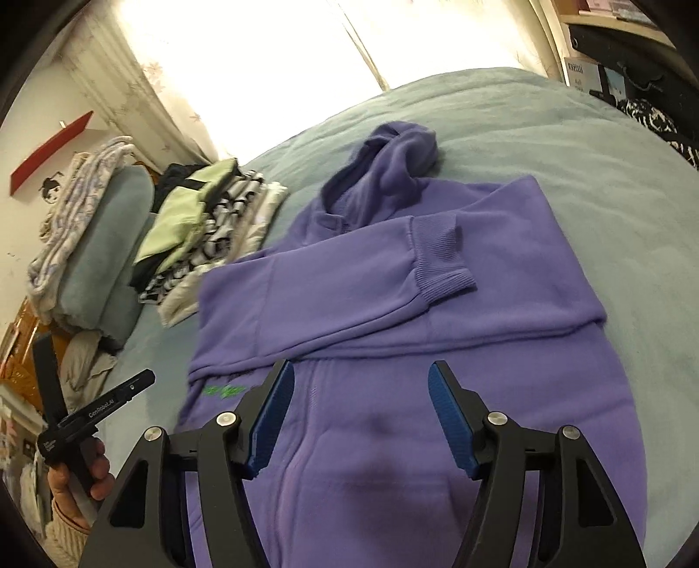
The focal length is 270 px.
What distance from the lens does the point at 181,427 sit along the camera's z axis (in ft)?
0.94

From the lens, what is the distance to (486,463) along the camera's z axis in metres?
0.06

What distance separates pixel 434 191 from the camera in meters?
0.33

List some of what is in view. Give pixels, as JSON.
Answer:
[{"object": "purple hoodie", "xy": [437, 306]}]

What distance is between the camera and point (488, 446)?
65 mm

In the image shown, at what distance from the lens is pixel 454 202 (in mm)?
312

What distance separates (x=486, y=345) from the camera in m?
0.20

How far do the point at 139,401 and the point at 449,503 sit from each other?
0.58m

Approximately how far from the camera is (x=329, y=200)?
39.3 centimetres

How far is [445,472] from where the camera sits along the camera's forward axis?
15.5 cm

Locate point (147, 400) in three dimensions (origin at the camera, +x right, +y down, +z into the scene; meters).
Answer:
(-0.405, 0.195, 0.377)

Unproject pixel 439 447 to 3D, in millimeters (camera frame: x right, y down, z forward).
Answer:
(61, 109, 170)
